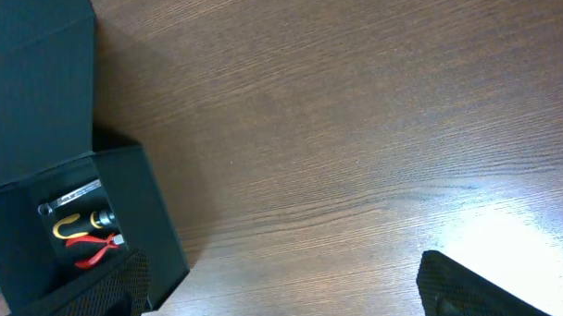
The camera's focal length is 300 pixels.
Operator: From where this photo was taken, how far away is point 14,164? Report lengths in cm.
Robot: 32.7 cm.
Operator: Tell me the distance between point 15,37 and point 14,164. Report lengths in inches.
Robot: 7.2 in.
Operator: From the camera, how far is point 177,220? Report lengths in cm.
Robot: 39.5 cm.
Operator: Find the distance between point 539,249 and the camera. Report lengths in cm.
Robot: 32.5 cm.
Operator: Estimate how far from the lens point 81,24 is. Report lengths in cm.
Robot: 36.7 cm.
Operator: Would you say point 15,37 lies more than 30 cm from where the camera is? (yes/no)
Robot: Yes.
